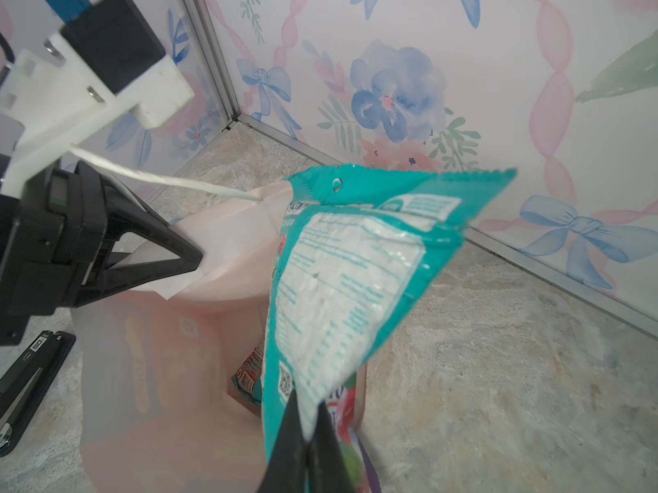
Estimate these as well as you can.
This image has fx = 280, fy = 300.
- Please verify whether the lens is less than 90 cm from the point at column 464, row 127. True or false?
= True.
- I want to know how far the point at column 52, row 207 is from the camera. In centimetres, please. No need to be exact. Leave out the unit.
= 11
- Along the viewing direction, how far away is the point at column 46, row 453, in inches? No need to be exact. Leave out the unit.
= 14
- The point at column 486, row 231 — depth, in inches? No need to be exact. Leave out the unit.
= 19
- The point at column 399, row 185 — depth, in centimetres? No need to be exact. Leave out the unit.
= 8
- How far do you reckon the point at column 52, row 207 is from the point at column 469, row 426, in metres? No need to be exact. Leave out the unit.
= 0.44
